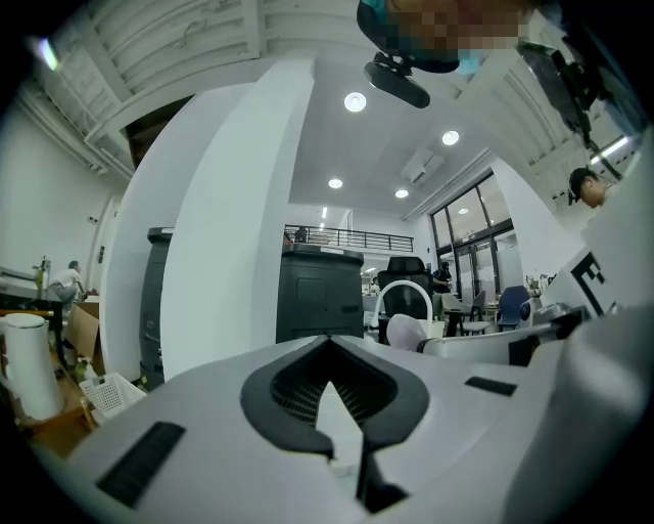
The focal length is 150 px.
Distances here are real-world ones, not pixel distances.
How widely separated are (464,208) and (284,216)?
6.684m

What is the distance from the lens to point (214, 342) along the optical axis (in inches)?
8.25

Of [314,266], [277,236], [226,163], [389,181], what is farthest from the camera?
[389,181]

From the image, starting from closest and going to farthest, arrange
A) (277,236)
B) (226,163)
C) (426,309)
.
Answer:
(226,163) < (277,236) < (426,309)

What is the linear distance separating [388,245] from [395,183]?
2529 mm

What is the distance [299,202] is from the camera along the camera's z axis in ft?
22.318

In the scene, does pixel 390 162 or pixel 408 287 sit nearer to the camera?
pixel 408 287

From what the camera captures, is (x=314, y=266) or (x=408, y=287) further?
(x=408, y=287)

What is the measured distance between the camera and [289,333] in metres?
0.681

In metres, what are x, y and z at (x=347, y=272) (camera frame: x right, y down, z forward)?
(0.113, 0.064, 0.848)

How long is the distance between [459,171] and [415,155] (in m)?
1.707

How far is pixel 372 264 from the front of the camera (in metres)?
6.182

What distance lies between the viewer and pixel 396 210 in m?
6.786

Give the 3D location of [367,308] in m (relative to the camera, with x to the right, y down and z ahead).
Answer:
(0.836, 0.993, 3.103)

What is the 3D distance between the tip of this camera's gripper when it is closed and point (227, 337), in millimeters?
218

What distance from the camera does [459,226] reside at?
15.248 feet

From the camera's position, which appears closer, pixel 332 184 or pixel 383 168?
pixel 383 168

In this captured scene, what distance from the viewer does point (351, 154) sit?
445.9cm

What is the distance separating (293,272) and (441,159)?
6132 millimetres

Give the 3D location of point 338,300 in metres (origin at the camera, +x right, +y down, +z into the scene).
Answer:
(0.059, 0.205, 0.793)

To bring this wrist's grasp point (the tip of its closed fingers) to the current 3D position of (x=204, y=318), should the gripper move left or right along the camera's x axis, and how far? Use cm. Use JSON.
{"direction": "left", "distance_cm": 21.9}

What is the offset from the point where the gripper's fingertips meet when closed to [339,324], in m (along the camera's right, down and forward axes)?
(0.056, 0.279, 0.657)

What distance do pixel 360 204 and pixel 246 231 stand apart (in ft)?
23.271

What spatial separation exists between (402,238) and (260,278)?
7175 millimetres

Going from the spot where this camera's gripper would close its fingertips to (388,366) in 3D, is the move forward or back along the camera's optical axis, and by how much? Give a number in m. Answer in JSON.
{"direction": "back", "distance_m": 0.046}

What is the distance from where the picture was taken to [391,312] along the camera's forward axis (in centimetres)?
116.8

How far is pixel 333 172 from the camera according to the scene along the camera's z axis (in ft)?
17.163
